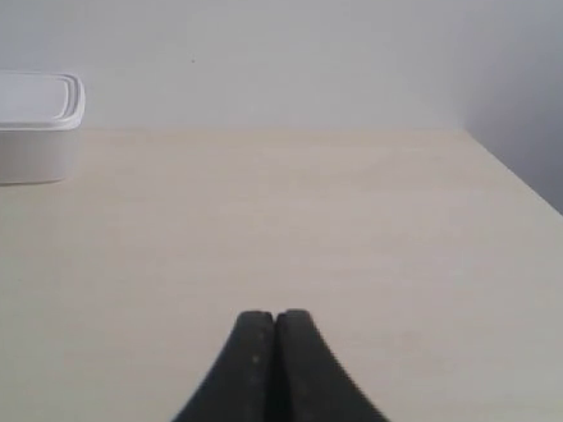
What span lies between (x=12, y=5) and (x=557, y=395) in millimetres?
566

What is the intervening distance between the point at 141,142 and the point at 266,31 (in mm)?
179

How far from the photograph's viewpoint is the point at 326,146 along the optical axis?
71.0 centimetres

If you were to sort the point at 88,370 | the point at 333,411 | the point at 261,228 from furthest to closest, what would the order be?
the point at 261,228 > the point at 88,370 > the point at 333,411

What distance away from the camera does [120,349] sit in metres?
0.407

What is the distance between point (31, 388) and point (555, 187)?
29.00 inches

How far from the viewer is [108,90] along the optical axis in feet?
2.174

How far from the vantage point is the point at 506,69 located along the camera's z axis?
75.1 cm

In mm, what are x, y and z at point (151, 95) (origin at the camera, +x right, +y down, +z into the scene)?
(-141, -126, 677)

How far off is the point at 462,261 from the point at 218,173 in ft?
0.808

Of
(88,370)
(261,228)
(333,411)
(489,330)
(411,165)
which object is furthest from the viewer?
(411,165)

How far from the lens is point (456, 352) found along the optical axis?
0.443m

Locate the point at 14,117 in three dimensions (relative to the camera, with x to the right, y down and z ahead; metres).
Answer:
(-0.230, -0.081, 0.538)

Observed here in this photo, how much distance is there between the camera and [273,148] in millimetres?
688

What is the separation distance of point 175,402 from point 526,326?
26.3 cm

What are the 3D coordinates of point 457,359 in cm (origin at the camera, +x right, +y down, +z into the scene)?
(11.8, 10.0, 43.6)

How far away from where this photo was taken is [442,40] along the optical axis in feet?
2.335

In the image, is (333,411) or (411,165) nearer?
(333,411)

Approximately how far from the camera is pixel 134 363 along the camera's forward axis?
0.399 metres

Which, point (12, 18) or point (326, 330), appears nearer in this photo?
point (326, 330)

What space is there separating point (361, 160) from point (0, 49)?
0.387 m

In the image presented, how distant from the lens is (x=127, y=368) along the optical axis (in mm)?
394

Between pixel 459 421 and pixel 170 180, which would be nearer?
pixel 459 421
